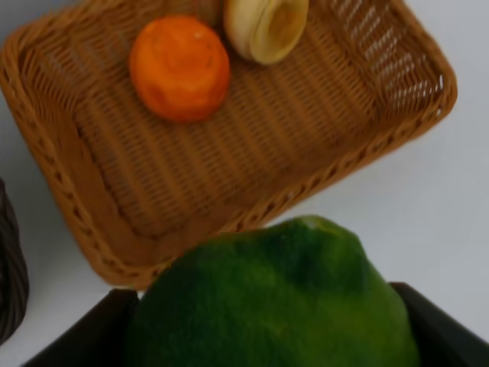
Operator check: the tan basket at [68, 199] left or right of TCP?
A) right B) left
B
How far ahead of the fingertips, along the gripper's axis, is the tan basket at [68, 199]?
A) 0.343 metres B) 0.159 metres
B
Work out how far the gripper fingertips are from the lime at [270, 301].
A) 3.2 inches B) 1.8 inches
B
